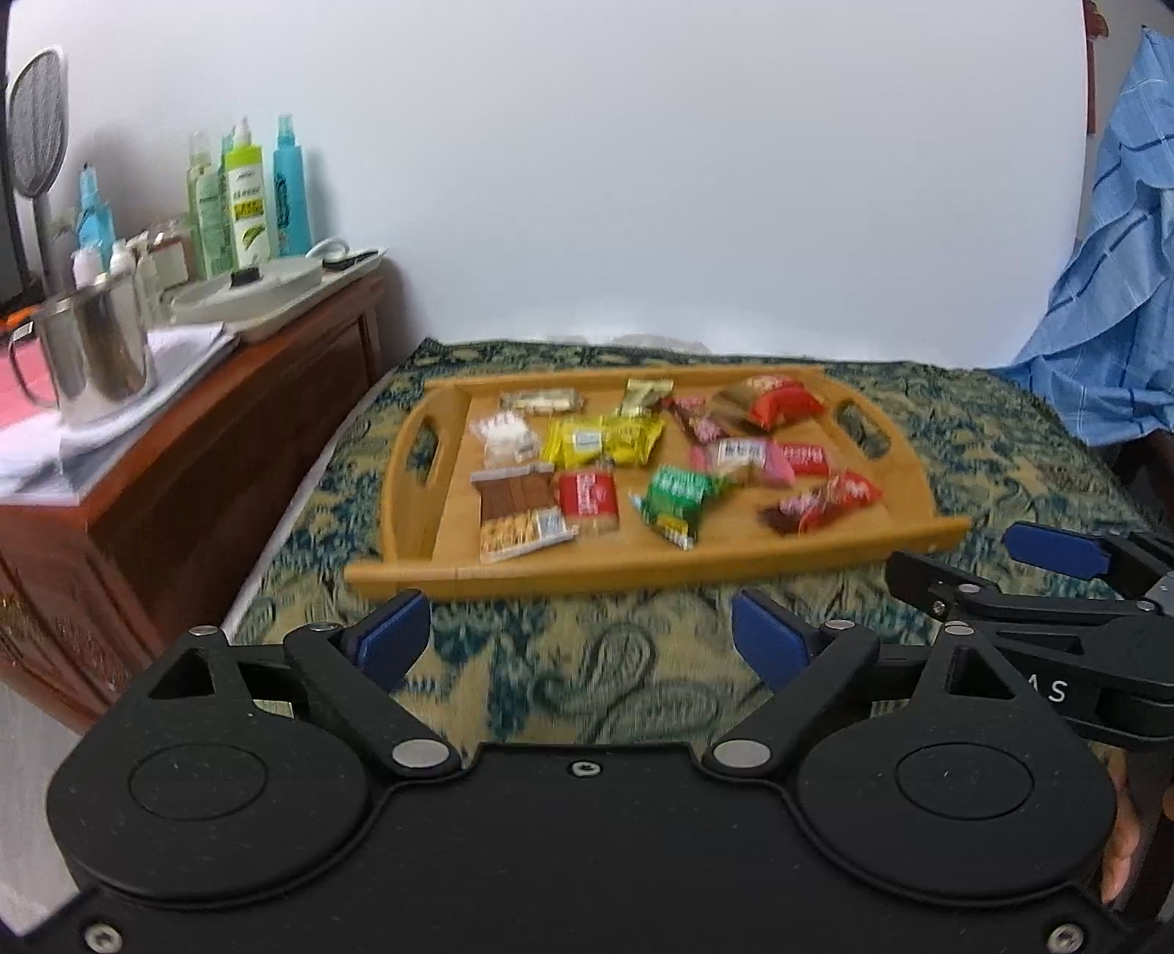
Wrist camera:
Prompt: Measured against the red pouch @ (782,404), does the wooden tray @ (588,573) sit left or right in the frame?
Response: Left

Prompt: The red pouch @ (782,404) doesn't move. Which direction in the frame, up or down, does the wooden tray @ (588,573) have to travel to reach it?
Response: Up

Prompt: Is the green pack @ (679,496) more than 1.9 in wide from edge to edge?
Response: No

Prompt: Which direction, right or left, would a robot push the red pouch @ (782,404) to get it to the yellow pack @ (602,439)?
Response: Left

